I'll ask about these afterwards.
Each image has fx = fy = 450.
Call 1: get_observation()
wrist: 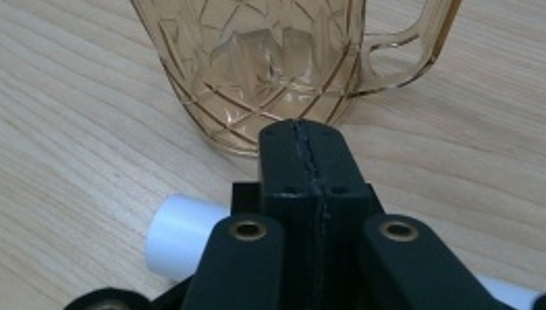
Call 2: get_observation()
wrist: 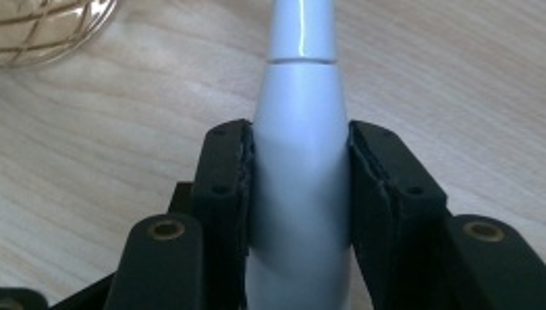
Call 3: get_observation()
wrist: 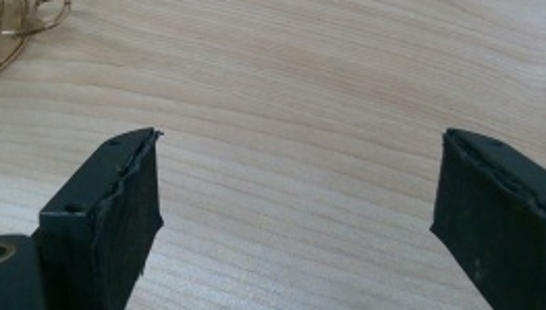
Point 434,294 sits 154 millimetres from the camera.
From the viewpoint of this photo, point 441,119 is 190 millimetres away.
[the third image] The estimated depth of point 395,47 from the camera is 212 millimetres.
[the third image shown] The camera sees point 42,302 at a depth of 56 millimetres.
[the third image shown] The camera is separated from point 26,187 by 174 millimetres.
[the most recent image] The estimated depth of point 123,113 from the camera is 193 millimetres.
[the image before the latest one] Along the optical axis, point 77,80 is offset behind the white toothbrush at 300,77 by 43 millimetres.
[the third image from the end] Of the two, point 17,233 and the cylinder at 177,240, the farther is point 17,233.
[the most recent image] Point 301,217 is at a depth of 168 millimetres.
